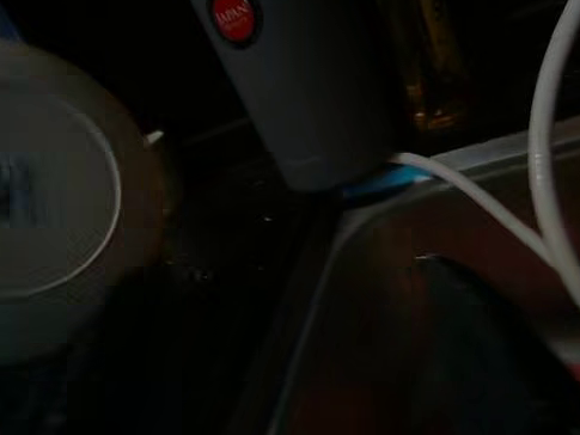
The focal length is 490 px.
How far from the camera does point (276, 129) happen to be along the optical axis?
399 mm

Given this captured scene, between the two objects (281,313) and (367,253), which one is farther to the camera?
(367,253)

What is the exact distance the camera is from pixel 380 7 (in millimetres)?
372

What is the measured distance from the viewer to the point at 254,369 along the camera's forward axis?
27.0 cm

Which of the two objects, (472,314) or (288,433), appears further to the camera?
(288,433)

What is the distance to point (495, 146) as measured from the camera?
0.388m

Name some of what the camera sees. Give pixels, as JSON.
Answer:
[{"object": "white plate", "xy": [7, 197]}]

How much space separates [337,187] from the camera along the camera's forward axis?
0.418 m

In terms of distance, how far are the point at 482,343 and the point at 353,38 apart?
335 millimetres

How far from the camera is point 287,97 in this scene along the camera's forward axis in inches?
14.87

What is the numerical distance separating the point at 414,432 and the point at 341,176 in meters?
0.218

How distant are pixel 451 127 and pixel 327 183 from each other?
0.389 ft

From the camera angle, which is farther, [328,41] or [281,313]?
[328,41]

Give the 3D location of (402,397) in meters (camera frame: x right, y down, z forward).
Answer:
(0.093, 0.149, 0.410)

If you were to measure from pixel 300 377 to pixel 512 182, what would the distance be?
0.221 metres

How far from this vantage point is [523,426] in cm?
7.0

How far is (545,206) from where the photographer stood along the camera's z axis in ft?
0.831

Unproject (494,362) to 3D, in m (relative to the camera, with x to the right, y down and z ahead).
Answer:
(0.032, 0.023, 0.077)
